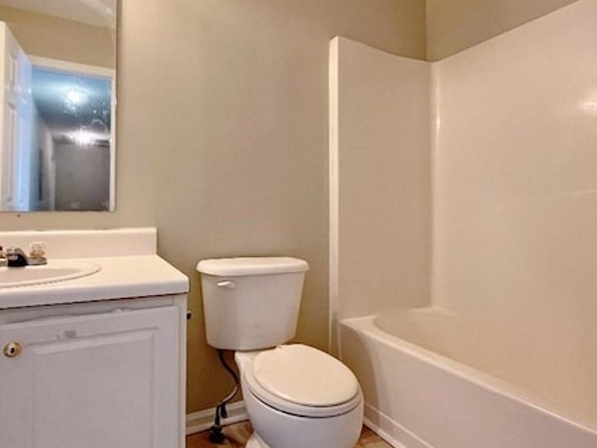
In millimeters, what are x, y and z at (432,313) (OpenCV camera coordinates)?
(703, 475, 2052)

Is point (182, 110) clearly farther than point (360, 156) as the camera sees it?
No

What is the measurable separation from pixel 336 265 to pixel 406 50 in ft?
4.44

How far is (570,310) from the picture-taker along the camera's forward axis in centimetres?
165

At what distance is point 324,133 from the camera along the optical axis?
6.03ft

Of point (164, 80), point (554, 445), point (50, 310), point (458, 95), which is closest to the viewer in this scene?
point (50, 310)

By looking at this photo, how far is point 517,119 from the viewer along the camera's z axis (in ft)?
5.92

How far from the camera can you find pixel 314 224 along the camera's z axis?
5.99 ft

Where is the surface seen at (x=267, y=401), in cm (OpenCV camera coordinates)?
(-10, 53, 109)

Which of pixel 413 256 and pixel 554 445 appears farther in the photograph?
pixel 413 256

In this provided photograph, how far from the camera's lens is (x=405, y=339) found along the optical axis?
1939 millimetres

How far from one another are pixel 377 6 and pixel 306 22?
0.52 m

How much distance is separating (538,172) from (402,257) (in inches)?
29.0

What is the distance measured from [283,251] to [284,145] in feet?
1.68

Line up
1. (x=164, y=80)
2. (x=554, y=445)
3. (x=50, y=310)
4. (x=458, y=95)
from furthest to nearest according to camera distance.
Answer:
(x=458, y=95), (x=164, y=80), (x=554, y=445), (x=50, y=310)

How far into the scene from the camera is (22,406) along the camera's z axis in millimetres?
764

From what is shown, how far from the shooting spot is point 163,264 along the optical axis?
117 centimetres

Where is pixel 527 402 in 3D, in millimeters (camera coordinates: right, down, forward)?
(665, 525, 1176)

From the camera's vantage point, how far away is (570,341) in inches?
65.1

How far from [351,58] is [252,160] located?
0.78 meters

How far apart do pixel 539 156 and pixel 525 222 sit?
304 millimetres

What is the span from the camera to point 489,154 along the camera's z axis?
1.92 metres
